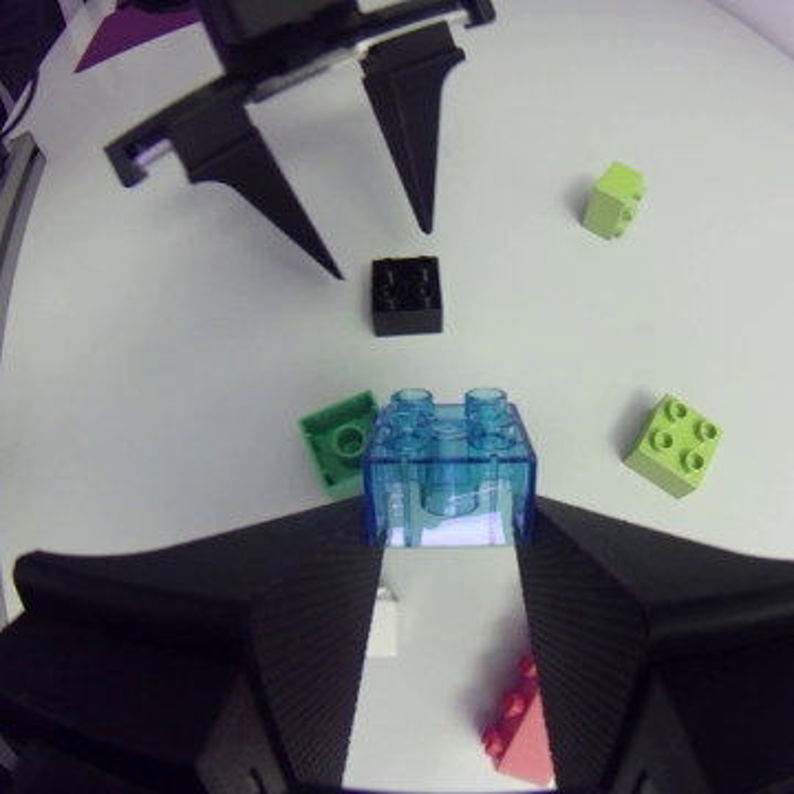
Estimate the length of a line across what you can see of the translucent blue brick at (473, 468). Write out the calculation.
Real span ≈ 3.2 cm
Opposite edges: (362, 468), (534, 468)
Apparent span = 534 - 362 = 172 px
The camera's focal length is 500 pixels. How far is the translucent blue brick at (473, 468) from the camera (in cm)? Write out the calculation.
Distance from the camera = focal length × real span / apparent span = 500 × 3.2 / 172 = 9.3 cm
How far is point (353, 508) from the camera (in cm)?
9.1
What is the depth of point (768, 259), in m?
0.27
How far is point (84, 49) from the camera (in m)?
0.43
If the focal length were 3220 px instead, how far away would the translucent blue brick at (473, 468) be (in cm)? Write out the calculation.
Distance from the camera = focal length × real span / apparent span = 3220 × 3.2 / 172 = 59.9 cm
